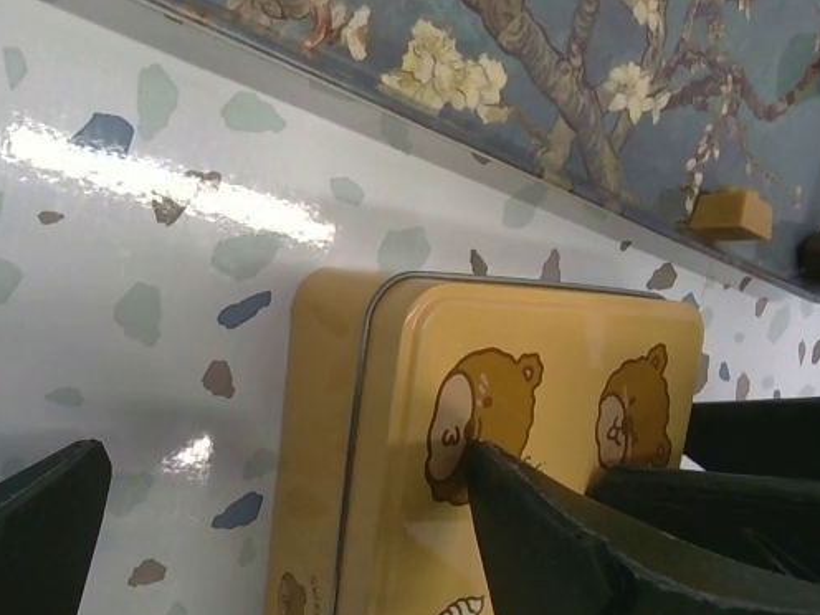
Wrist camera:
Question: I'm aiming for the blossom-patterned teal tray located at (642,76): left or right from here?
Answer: right

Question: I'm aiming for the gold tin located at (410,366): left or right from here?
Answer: right

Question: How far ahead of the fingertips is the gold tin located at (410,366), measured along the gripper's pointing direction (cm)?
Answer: 0.7

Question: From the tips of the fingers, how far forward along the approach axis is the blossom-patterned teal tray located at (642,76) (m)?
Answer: 0.139

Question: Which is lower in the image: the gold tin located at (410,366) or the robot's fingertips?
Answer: the robot's fingertips

